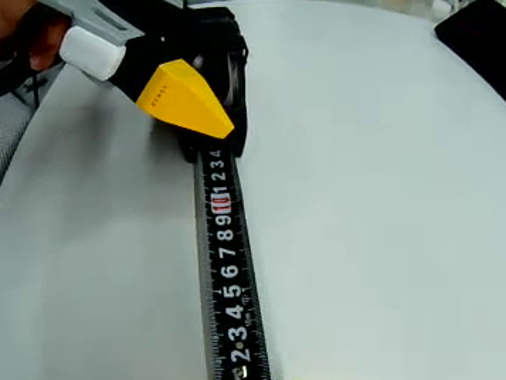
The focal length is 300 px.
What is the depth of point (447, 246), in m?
0.156
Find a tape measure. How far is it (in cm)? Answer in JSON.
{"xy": [241, 377], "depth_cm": 10.6}
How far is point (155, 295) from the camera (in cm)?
14.7
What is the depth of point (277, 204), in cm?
17.6
